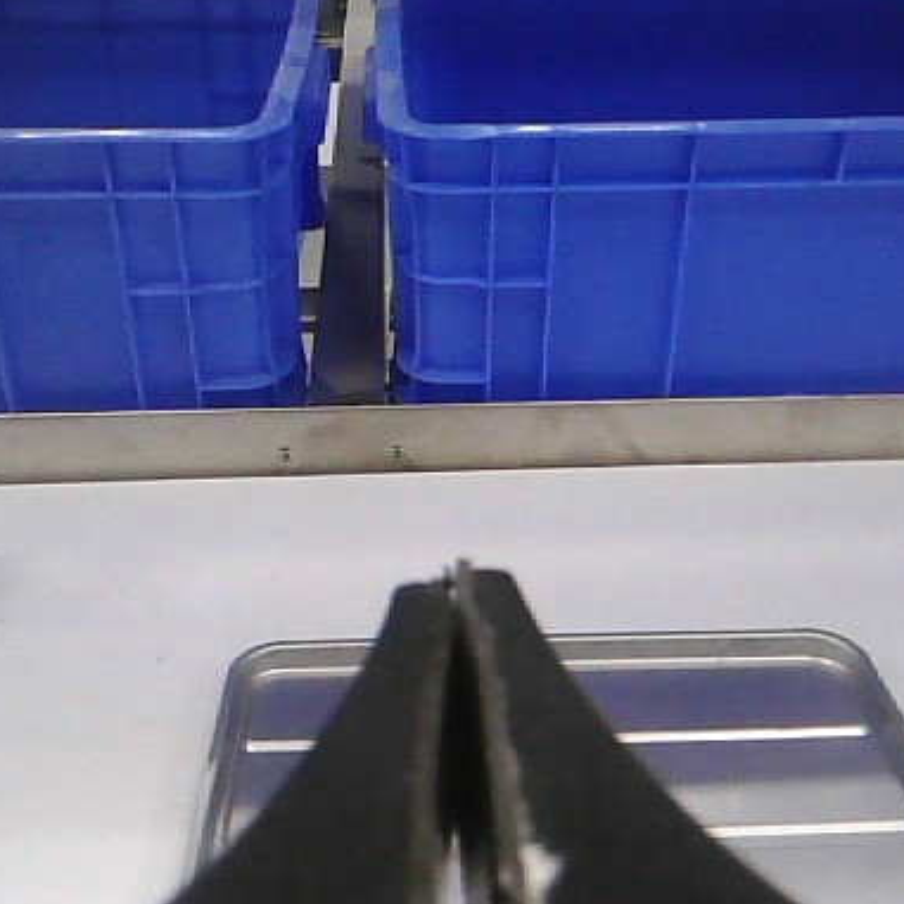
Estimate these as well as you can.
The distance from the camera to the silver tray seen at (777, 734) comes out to 40 cm.
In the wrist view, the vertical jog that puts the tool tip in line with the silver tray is 20 cm down.
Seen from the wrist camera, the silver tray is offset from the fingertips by 12 cm right.
